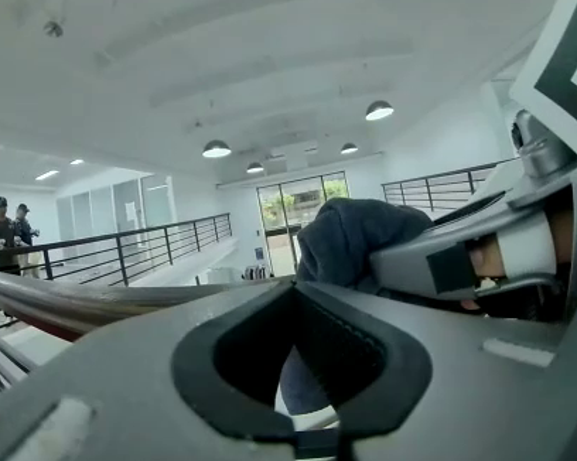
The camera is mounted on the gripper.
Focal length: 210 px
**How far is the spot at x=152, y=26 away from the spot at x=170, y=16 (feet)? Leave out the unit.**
1.0

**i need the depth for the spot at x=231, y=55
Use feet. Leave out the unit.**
8.9

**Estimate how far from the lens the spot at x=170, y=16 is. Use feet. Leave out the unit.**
5.4

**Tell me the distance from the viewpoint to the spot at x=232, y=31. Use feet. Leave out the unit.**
7.2

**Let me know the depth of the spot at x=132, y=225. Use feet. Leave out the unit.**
17.1

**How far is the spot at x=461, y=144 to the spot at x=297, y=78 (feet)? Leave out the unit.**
11.5

